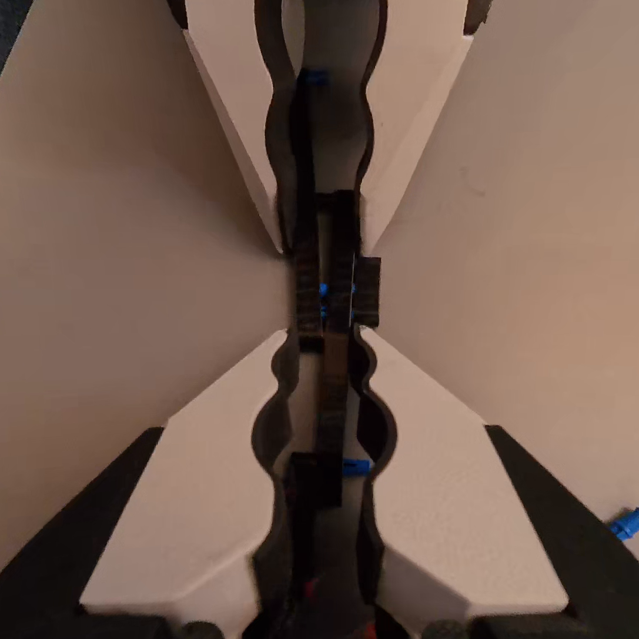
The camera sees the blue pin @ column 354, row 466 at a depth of 0.140 metres.
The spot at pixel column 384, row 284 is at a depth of 0.162 metres.
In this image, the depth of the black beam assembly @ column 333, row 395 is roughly 0.147 metres.
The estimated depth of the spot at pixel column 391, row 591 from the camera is 0.068 metres.
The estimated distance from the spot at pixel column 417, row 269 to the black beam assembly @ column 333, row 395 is 0.052 metres.
